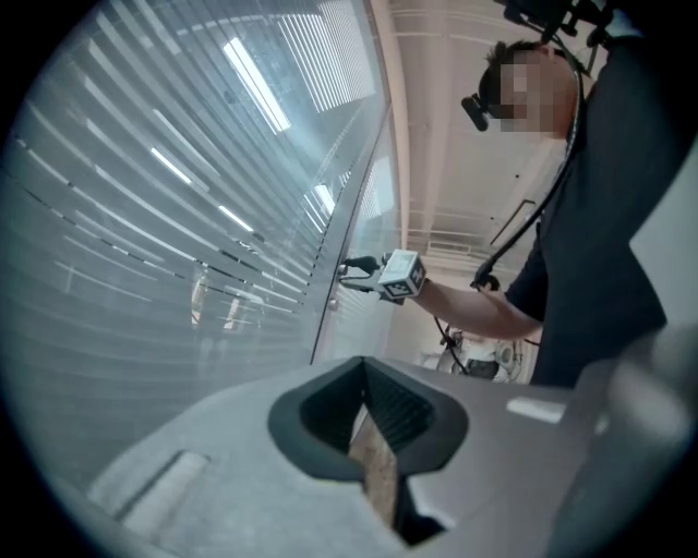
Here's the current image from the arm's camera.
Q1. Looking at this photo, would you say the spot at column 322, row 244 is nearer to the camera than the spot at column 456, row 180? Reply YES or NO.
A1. YES

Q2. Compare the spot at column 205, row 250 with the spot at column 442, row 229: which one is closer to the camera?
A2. spot at column 205, row 250

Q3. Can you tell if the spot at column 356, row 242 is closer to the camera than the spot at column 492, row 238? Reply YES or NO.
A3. YES

